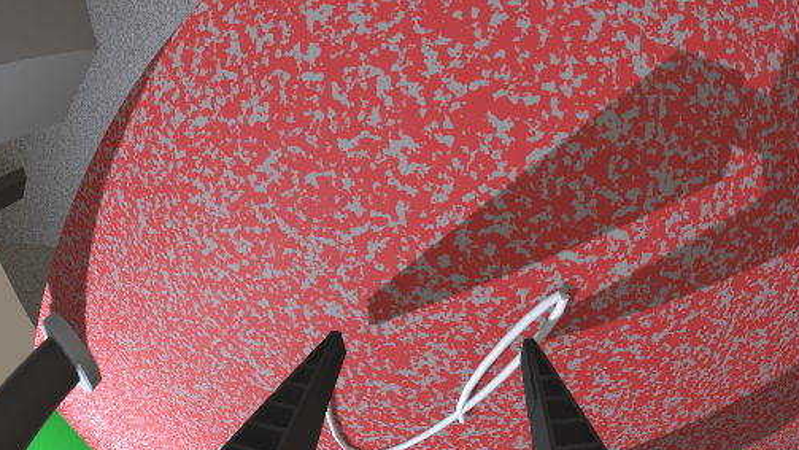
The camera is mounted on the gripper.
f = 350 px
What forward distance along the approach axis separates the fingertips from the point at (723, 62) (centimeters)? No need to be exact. 1 cm
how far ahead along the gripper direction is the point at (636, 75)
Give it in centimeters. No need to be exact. 1 cm
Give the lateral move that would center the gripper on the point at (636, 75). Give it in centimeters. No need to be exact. Right: 6 cm
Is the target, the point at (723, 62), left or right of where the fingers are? Right
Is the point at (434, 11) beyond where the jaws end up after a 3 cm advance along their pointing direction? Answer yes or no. No
